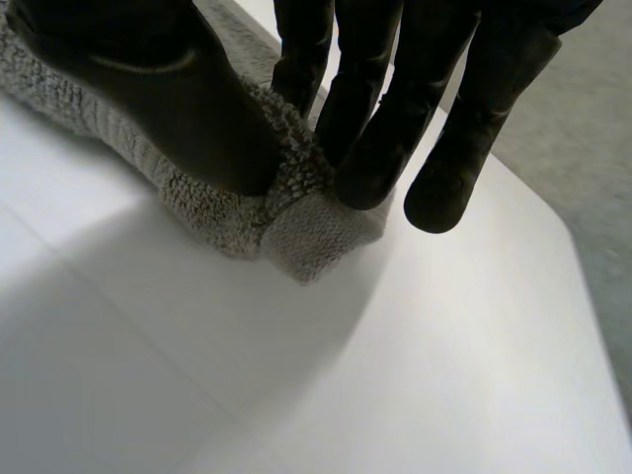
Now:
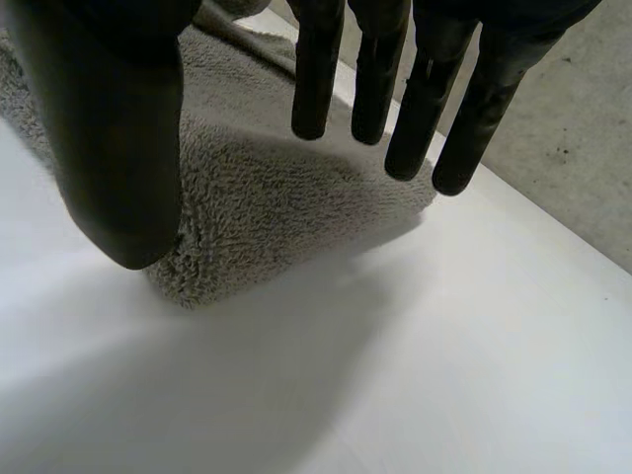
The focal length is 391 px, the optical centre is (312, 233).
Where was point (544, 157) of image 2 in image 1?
out of view
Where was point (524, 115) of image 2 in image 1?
out of view
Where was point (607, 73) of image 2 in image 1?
out of view
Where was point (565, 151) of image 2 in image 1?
out of view
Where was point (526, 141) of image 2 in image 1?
out of view
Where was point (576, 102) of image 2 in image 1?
out of view
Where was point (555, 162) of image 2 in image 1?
out of view
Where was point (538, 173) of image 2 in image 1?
out of view
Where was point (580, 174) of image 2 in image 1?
out of view
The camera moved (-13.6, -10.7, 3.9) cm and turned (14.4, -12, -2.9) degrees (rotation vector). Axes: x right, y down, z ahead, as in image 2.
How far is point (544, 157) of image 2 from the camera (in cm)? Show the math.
In image 1: out of view, so can't triangulate
Depth by eye ≈ 54.2 cm
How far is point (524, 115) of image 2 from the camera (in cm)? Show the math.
In image 1: out of view, so can't triangulate
Depth by eye ≈ 54.6 cm
